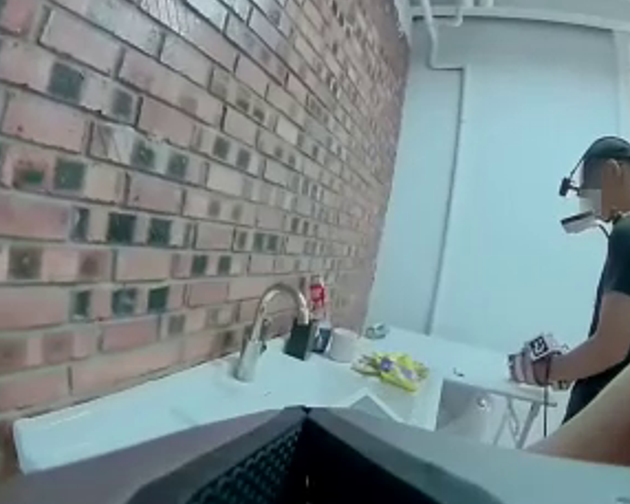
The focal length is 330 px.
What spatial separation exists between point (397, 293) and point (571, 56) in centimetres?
183.7

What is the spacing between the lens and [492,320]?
1.759 meters

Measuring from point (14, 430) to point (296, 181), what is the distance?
84.6 cm

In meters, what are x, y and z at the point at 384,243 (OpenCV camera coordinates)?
(0.428, -0.055, 2.028)

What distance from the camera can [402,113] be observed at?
1991mm

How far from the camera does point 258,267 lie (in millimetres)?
856

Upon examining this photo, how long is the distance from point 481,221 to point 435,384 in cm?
115.3

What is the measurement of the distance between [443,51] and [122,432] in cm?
240.6

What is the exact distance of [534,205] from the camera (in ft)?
5.509

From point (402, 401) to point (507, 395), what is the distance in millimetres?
523

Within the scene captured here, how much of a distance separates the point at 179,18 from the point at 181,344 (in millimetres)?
614

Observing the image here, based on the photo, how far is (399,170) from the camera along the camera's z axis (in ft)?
6.562

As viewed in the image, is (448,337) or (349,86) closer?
(349,86)

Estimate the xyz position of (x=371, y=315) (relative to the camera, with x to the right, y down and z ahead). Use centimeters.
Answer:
(35.2, 40.0, 204.9)

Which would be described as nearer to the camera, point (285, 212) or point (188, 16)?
point (188, 16)

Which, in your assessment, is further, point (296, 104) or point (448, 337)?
point (448, 337)

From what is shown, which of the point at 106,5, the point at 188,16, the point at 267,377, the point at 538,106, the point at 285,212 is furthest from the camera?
the point at 538,106

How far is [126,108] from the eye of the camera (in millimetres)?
432

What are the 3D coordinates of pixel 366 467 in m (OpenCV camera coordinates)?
(0.013, 0.055, 0.076)

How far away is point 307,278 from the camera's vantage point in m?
1.152

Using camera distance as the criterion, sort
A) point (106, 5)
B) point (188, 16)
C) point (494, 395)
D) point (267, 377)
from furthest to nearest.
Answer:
point (494, 395) → point (267, 377) → point (188, 16) → point (106, 5)

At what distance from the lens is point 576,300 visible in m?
1.579

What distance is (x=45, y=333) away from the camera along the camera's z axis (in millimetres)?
380
